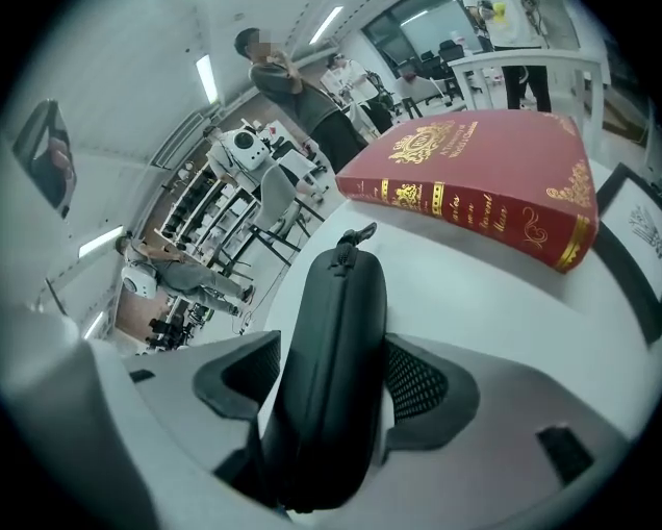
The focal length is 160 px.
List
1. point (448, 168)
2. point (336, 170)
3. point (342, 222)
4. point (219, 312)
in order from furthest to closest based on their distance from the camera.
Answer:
point (219, 312) > point (336, 170) > point (342, 222) > point (448, 168)

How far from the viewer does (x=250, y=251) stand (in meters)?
3.10

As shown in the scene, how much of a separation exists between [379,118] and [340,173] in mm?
2800

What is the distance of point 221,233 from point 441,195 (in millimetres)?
3954

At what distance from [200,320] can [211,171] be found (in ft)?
10.36

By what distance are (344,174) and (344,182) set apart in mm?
13

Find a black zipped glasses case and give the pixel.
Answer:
(332, 352)

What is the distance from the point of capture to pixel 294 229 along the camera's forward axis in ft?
7.13

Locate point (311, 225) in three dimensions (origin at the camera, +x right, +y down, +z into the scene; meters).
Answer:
(-0.245, -0.503, 1.943)

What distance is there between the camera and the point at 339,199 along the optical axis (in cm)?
186.7

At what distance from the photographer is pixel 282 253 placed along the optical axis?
194.5 cm

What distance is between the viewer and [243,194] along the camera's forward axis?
306.9 cm

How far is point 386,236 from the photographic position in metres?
0.16

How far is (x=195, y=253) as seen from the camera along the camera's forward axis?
9.005ft

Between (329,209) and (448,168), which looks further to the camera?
(329,209)

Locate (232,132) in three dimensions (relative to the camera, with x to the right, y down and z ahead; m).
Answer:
(-0.884, -1.178, 0.996)

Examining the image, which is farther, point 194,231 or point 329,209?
point 194,231

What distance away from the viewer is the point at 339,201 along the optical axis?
1.83 metres
